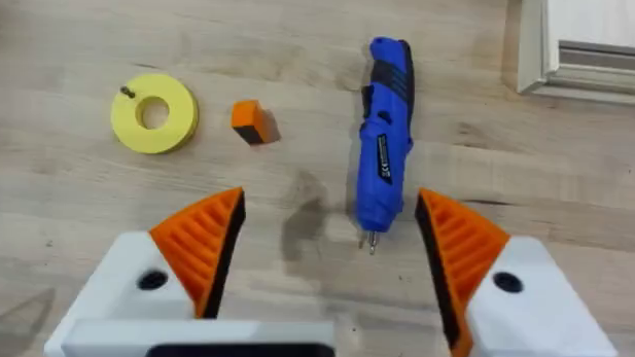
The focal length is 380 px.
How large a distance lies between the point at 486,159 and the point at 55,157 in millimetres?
479

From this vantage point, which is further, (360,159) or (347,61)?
(347,61)

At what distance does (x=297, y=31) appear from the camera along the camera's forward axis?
43.5 cm

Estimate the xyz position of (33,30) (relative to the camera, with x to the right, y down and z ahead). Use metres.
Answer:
(-0.328, -0.171, 0.434)

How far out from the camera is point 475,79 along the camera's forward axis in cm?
42.9

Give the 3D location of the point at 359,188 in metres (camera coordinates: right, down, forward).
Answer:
(0.043, 0.010, 0.382)

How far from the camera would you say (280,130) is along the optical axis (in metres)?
0.422

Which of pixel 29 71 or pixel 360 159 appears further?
pixel 29 71

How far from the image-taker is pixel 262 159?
41.8 centimetres

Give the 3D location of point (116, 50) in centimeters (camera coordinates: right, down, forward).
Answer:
(-23.0, -14.7, 43.1)

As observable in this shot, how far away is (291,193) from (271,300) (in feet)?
0.380

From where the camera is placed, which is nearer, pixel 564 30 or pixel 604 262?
pixel 564 30

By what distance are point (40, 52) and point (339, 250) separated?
0.407 m

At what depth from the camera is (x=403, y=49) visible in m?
0.398

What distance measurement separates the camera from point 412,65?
1.330ft

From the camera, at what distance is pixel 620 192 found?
414 millimetres

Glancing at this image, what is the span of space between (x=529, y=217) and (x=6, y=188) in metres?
0.573

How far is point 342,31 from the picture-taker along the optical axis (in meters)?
0.435

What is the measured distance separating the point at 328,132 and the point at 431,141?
0.116 meters

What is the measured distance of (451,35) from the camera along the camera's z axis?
43.5 centimetres

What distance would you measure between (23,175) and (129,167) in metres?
0.116
